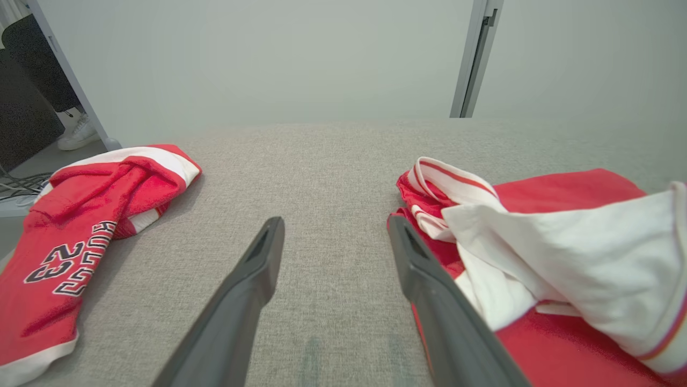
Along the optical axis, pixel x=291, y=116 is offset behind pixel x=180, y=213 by 429 millimetres.
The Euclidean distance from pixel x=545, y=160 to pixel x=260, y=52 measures 569 millimetres.
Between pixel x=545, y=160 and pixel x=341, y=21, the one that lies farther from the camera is pixel x=341, y=21.
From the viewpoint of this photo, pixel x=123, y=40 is 554 millimetres away.
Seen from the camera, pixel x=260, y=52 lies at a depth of 582 millimetres.
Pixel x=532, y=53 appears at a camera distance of 591 millimetres.
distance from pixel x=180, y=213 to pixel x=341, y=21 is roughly 506 millimetres
